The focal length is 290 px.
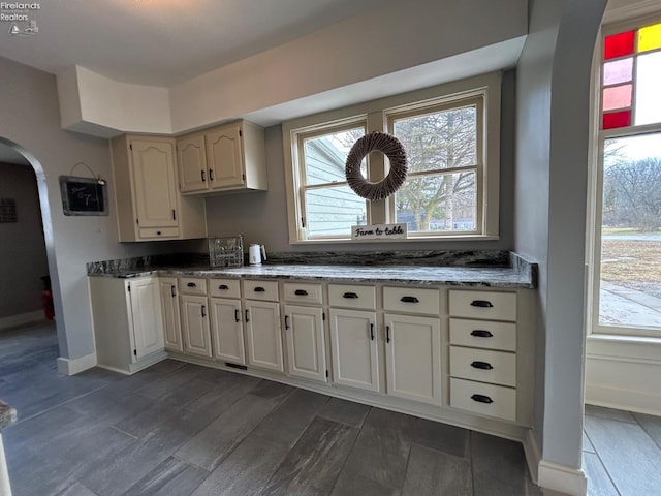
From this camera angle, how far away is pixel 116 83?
2.58 metres

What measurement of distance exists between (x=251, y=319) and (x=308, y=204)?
3.97 ft

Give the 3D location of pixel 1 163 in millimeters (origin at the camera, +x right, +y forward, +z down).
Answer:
(-4663, 4055, -1193)

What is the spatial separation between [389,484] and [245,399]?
1.18 m

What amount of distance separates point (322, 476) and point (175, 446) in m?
0.89

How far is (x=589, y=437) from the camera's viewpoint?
5.23 feet

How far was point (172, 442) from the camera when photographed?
1690 millimetres

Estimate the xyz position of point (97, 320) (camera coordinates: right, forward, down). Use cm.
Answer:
(-225, 276, 70)

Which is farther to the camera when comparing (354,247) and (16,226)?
(16,226)

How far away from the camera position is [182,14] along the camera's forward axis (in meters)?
1.84

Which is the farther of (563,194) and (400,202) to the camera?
(400,202)

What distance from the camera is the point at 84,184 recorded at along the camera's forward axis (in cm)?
270

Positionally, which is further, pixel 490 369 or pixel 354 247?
pixel 354 247

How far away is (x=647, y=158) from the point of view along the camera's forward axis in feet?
5.83

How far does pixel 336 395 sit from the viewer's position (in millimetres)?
2105

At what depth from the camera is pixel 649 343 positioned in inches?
68.9

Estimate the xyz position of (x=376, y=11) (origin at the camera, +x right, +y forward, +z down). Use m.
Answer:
(0.30, 1.87, -1.54)

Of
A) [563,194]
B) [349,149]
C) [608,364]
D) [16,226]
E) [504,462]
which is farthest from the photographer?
[16,226]

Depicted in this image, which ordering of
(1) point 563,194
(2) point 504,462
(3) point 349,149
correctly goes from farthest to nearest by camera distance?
(3) point 349,149 → (2) point 504,462 → (1) point 563,194

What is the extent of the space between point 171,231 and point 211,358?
138 centimetres

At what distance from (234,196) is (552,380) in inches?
117

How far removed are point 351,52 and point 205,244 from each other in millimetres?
2563

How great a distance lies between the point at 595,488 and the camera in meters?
1.30
